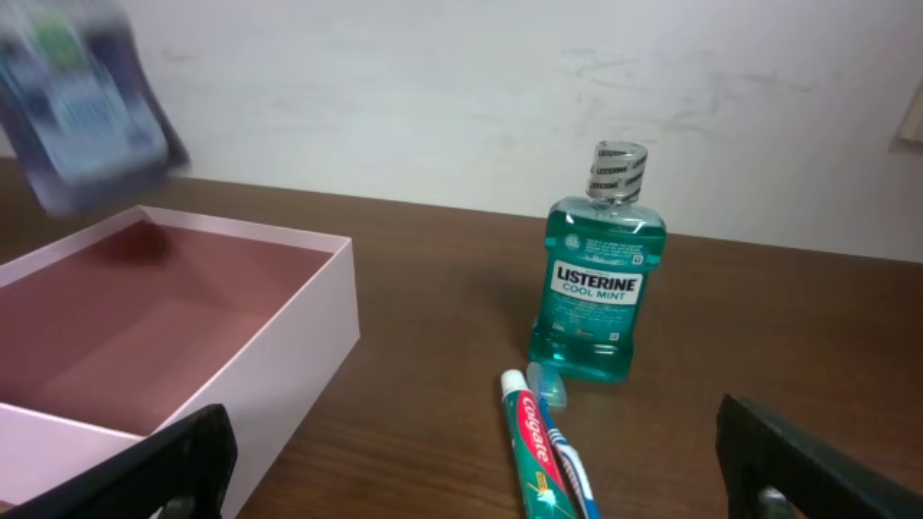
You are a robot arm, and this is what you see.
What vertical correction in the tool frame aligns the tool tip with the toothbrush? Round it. About 15 cm down.
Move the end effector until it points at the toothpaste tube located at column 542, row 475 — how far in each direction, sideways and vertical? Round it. Needs 5 cm to the right and 15 cm down to point at the toothpaste tube located at column 542, row 475.
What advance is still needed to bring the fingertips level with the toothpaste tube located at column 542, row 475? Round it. Close to 12 cm.
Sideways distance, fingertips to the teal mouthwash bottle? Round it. Maybe 9 cm to the right.
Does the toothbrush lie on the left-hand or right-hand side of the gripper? Looks like right.
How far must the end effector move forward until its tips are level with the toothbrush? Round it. Close to 13 cm.
